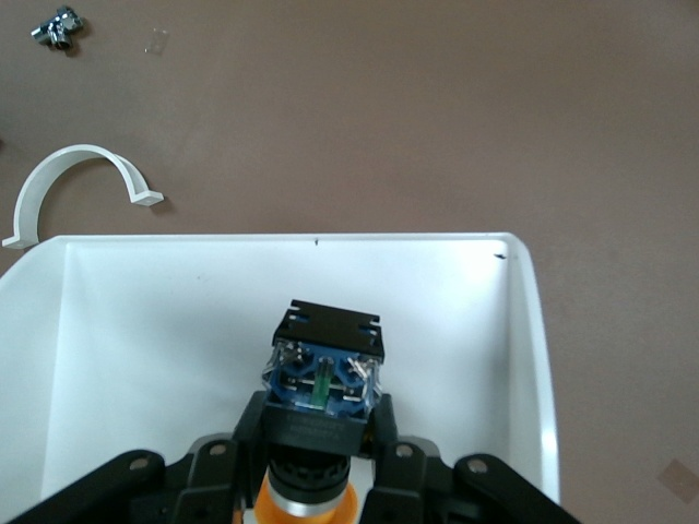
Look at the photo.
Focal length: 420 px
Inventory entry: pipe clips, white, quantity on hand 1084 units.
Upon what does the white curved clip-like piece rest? On the brown surface.
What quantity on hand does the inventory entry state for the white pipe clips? The inventory entry states a quantity on hand of 1084 units.
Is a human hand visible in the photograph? No, a human hand is not visible in the photograph.
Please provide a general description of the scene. A black gripper holds a device with a black top, a translucent blue section and an orange base over a white, open container. The container stands on a plain brown surface, on which a white curved piece and a small shiny metal fitting also lie.
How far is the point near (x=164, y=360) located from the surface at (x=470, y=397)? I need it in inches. 6.7 in.
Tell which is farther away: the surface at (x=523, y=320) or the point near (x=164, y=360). The point near (x=164, y=360).
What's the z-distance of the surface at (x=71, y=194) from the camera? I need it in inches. 19.8 in.
